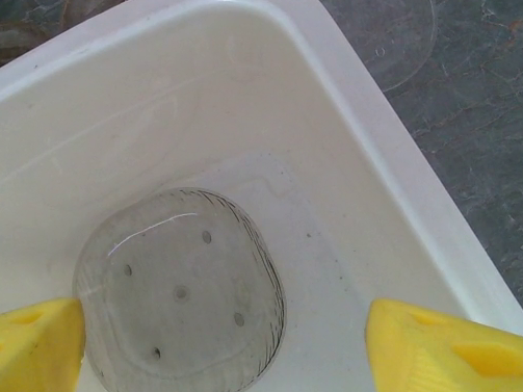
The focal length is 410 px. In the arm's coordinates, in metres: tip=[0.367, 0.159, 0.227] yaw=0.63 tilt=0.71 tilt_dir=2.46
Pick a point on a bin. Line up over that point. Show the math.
Bin: pixel (322, 283)
Spot straight below the gripper: (287, 278)
Gap right in the picture ≈ 0.025 m
Gap up in the picture ≈ -0.003 m
Picture right, in the arm's axes = (cos(yaw), sin(yaw)) = (cos(0.63), sin(0.63)) = (0.808, 0.589)
Picture up, in the arm's axes = (-sin(yaw), cos(yaw)) = (-0.589, 0.808)
Move = gap right × picture right + gap up × picture up = 0.025 × (0.808, 0.589) + (-0.003) × (-0.589, 0.808) = (0.022, 0.012) m
Goal = tip + move = (0.367, 0.159) + (0.022, 0.012) = (0.389, 0.171) m
Length of the move = √(0.022² + 0.012²) = 0.025 m
Already lined up (within 0.02 m)? 0.025 ≥ 0.02, so no
